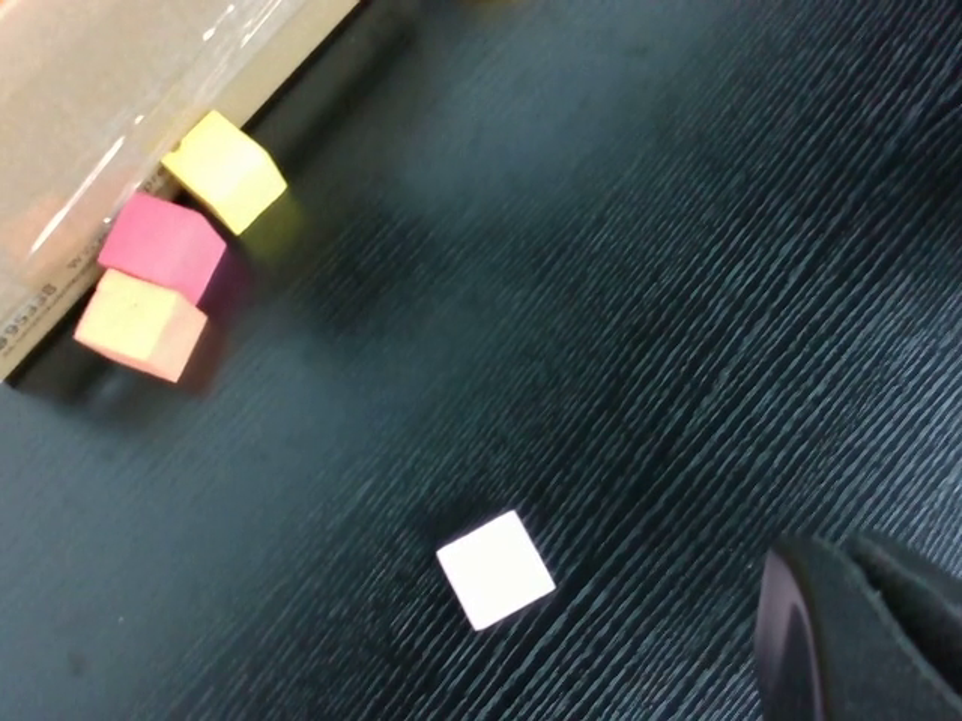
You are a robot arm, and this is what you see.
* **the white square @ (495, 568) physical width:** 3.9 centimetres
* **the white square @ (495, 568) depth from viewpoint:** 38.4 centimetres
